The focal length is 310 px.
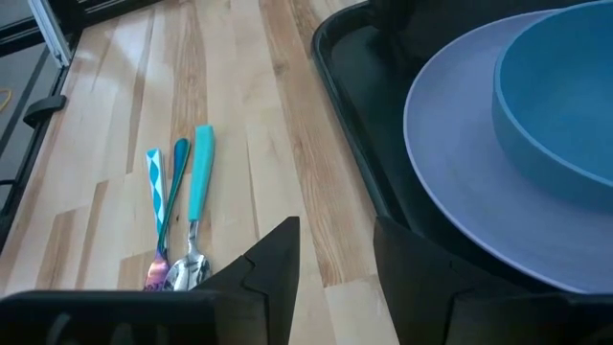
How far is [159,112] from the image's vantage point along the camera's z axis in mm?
388

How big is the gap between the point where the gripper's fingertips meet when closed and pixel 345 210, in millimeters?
156

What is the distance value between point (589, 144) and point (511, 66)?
91 mm

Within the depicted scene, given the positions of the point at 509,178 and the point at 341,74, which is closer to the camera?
the point at 509,178

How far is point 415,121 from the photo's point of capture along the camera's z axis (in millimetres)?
260

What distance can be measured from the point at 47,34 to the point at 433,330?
672 mm

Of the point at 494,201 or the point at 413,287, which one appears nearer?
the point at 413,287

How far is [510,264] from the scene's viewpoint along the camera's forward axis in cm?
19.0

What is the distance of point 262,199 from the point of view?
28.7cm

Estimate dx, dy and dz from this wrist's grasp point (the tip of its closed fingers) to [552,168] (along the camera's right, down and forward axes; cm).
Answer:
(12.7, -2.3, 6.4)

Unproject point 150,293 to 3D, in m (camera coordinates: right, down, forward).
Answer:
(-0.018, 0.014, 0.036)

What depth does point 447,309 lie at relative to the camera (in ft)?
0.199

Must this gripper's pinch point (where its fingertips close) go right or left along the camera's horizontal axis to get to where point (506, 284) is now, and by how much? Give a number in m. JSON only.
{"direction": "right", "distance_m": 0.029}

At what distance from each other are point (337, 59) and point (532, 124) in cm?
21.0

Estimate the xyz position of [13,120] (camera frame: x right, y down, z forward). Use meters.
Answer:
(-0.426, -0.081, 0.449)

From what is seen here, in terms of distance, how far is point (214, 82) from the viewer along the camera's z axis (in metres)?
0.398

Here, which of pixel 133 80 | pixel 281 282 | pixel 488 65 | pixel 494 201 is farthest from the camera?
pixel 133 80

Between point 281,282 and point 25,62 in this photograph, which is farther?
point 25,62

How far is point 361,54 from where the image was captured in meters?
0.363

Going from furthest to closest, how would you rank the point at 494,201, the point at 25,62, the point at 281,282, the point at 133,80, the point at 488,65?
the point at 25,62, the point at 133,80, the point at 488,65, the point at 494,201, the point at 281,282

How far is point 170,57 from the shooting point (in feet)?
1.481

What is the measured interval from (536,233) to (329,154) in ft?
0.565

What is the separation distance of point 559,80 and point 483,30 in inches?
3.38

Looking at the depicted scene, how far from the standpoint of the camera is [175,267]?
260 mm

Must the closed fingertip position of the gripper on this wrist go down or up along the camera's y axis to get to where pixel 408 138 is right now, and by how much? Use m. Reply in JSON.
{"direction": "up", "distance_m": 0.048}

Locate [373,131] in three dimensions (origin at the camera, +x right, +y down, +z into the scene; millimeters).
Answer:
(63, -42, 299)

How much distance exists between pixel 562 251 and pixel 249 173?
25.2 cm
